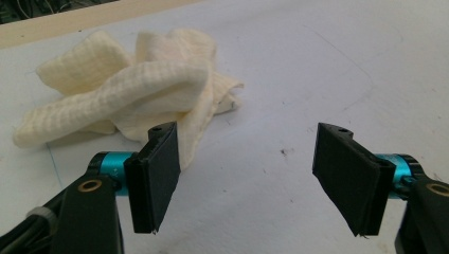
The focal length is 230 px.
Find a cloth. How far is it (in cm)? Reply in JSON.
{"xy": [129, 92], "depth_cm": 15.3}
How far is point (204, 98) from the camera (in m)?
0.19
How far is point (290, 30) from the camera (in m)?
0.32
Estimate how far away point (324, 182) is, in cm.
9.4
